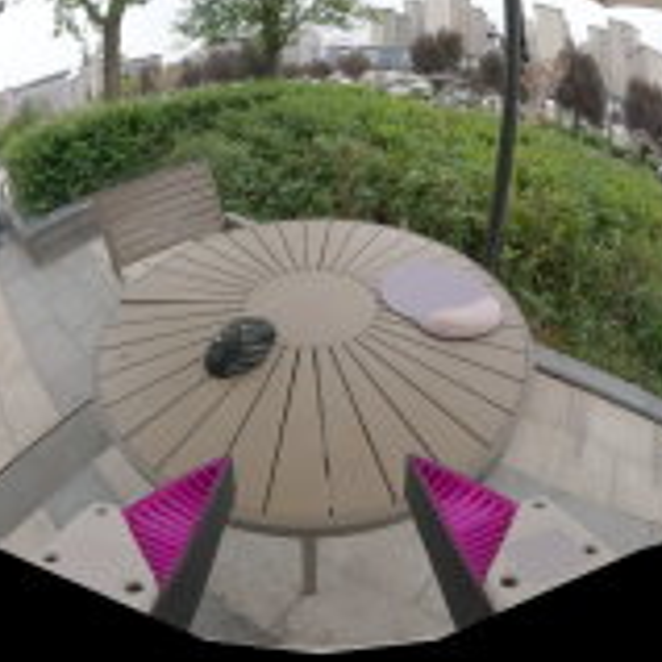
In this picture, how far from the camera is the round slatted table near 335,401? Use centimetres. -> 49.2 cm.
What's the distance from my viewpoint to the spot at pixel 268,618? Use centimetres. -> 82.2 cm.
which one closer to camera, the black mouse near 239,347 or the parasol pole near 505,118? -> The black mouse.
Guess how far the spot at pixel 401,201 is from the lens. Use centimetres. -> 203.2 cm.
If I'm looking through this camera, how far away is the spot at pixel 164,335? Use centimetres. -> 59.3 cm.
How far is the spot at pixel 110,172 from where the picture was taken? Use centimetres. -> 285.4 cm.
